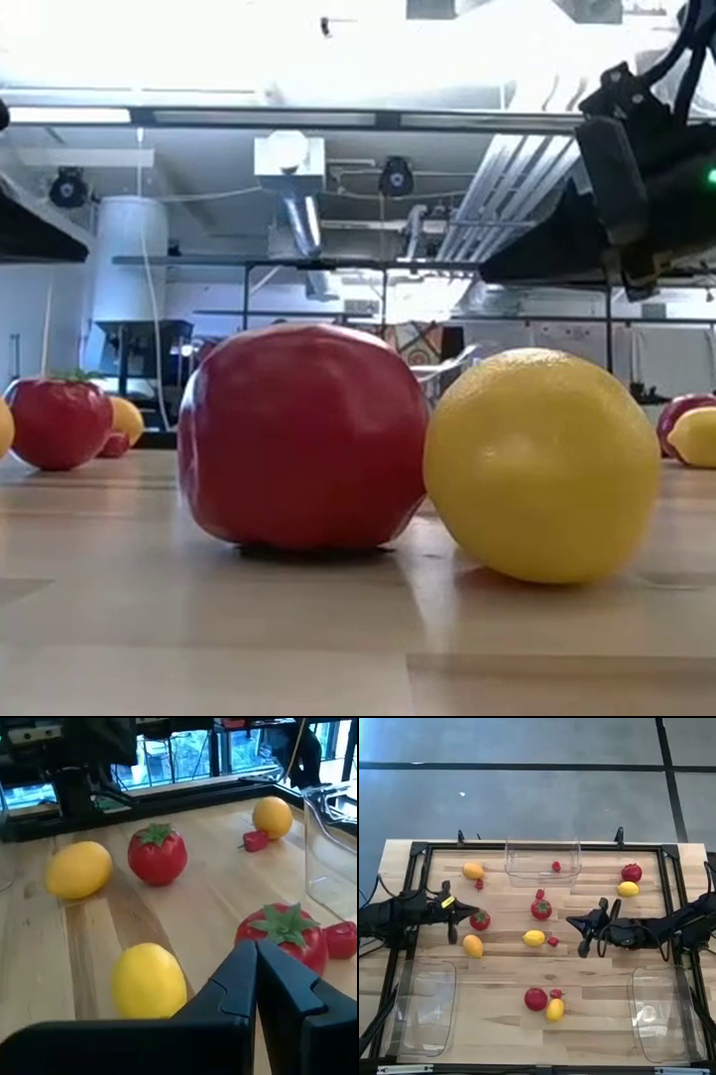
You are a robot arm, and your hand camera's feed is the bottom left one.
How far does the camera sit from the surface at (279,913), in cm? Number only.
22.8
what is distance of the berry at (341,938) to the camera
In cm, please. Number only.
25.4
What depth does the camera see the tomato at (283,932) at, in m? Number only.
0.212
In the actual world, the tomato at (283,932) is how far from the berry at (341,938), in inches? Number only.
3.1
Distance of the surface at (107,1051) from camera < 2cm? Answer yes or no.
No.
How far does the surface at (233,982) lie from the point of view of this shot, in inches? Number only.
2.8
